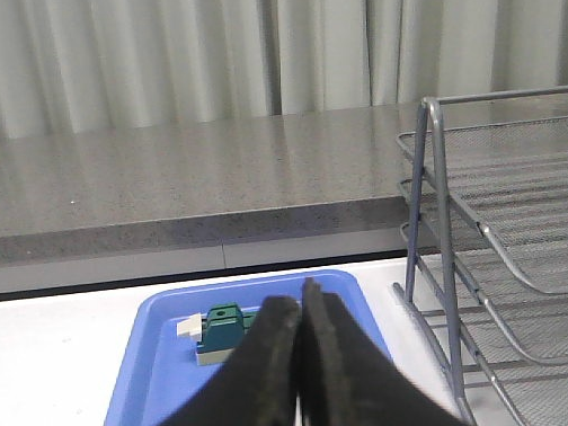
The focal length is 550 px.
- Which would the camera see as farther away: the point at (304, 91) or the point at (452, 388)?
- The point at (304, 91).
- please estimate depth for the point at (123, 85)
Roughly is fine.
- ~1.2 m.
- What is the distance between the camera and the point at (101, 114)? Roughly is fine.
- ~1.3 m.
- Which has the larger depth value, the point at (447, 1) or the point at (481, 399)?
- The point at (447, 1).
- What's the camera depth reading for the point at (71, 30)? Roughly is fine.
- ~1.2 m.
